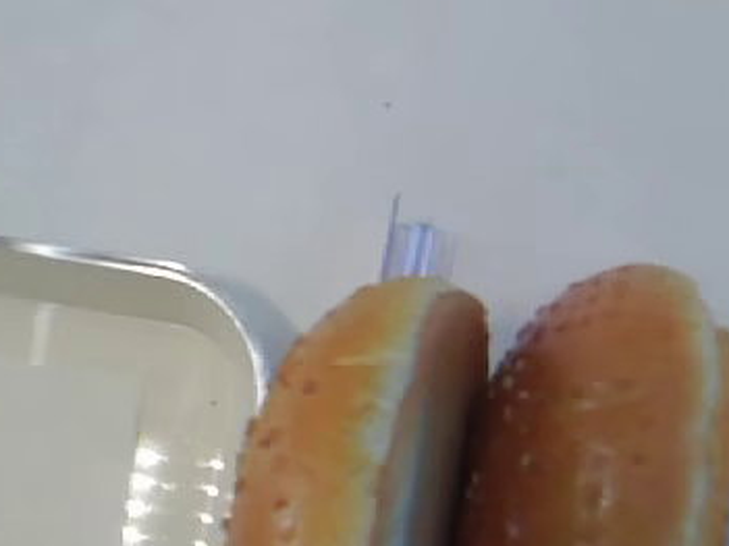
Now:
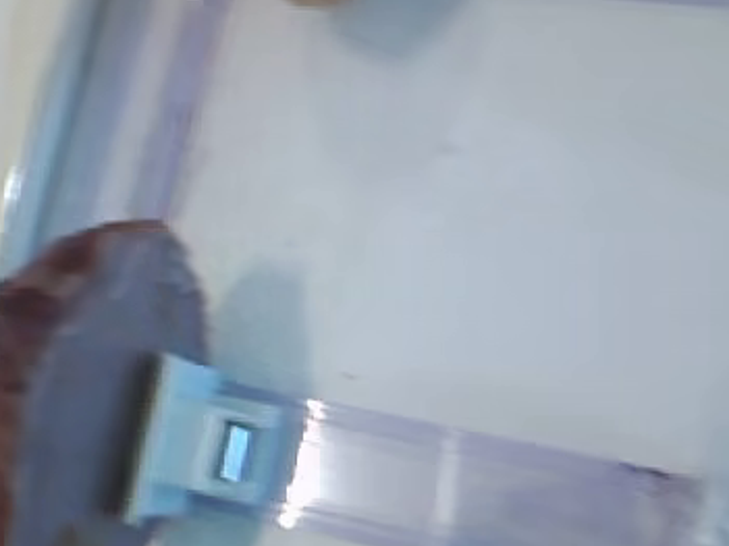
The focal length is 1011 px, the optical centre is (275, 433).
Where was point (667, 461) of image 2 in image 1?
out of view
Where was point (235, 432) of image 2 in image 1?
out of view
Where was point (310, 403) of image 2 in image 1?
out of view
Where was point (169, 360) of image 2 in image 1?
out of view
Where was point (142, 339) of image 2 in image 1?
out of view
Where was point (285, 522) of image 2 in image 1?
out of view
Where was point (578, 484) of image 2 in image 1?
out of view
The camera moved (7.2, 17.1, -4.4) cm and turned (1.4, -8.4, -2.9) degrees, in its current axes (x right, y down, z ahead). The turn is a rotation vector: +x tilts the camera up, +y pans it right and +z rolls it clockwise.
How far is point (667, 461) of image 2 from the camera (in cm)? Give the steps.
Same point in image 1: out of view, so can't triangulate
Depth by eye ≈ 24.2 cm
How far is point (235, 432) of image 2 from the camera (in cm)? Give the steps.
Same point in image 1: out of view, so can't triangulate
Depth by eye ≈ 24.4 cm
